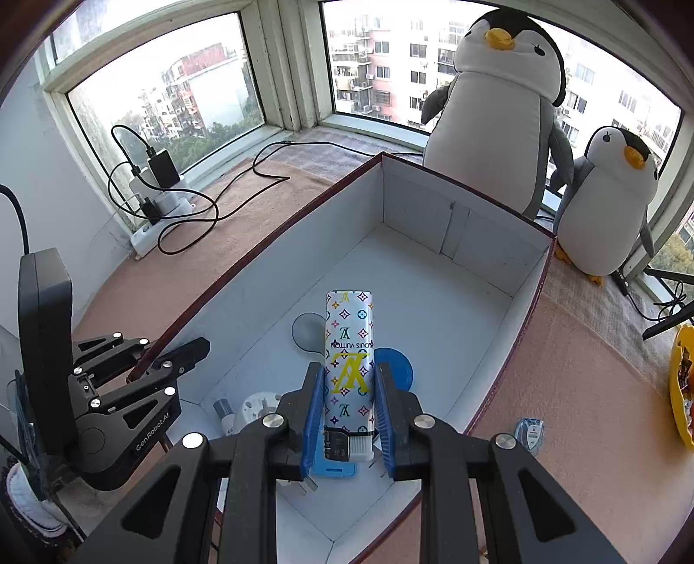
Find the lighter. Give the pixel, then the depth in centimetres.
[349, 360], 11.7 cm
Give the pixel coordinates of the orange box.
no orange box in this image
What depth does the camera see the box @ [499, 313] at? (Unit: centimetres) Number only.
25.2
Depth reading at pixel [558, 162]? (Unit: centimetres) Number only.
21.7
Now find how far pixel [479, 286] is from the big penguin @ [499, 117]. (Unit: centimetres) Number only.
19.8
